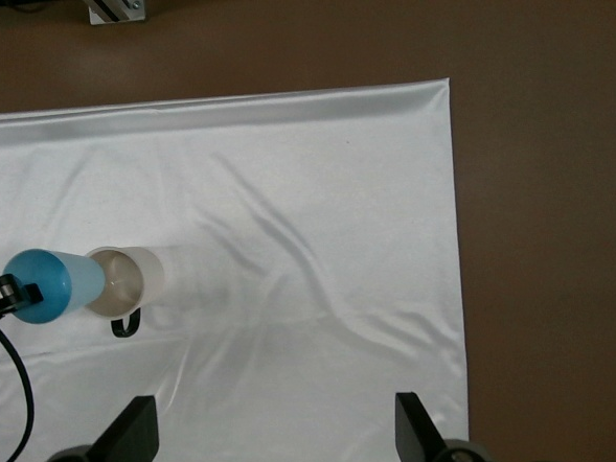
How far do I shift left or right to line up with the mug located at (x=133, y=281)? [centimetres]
left by 20 centimetres
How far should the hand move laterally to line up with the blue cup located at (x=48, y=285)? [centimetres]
left by 22 centimetres
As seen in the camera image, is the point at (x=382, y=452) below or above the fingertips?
below
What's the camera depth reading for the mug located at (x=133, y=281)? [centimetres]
51 centimetres
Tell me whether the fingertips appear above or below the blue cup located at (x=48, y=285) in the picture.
below
